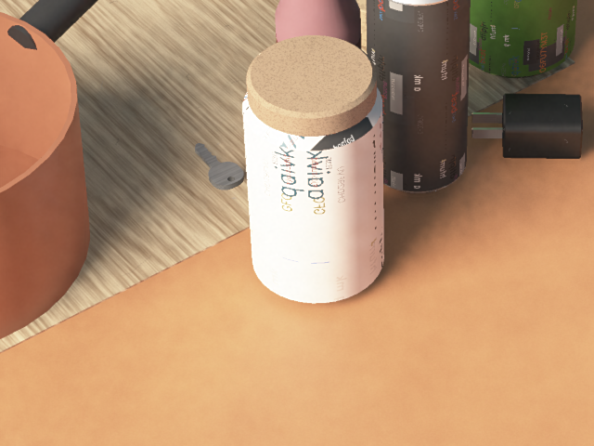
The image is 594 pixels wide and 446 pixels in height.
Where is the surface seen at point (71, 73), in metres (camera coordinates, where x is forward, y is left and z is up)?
(1.144, 0.114, 0.075)

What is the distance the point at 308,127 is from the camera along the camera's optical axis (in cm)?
107.0

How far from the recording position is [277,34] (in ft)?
3.895

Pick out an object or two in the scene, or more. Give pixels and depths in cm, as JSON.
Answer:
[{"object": "plug", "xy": [535, 125], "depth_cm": 121.4}, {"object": "jar", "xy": [315, 168], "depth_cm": 108.4}]

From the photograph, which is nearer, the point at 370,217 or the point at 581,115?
the point at 370,217

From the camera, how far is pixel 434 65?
1148mm

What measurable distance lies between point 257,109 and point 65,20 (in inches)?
6.14

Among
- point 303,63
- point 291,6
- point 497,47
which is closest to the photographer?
point 303,63

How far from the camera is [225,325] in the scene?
3.757 feet

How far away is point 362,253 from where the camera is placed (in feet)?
3.722

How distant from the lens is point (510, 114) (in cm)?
122.0

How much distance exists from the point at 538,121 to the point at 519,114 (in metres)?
0.012

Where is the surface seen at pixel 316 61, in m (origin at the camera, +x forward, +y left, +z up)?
(1.094, -0.010, 0.078)

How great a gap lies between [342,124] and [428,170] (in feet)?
0.435

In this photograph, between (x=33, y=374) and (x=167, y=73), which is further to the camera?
(x=167, y=73)

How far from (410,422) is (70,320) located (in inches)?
7.34

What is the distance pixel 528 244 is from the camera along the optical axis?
1.181 metres

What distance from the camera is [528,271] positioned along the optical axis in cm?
116.6
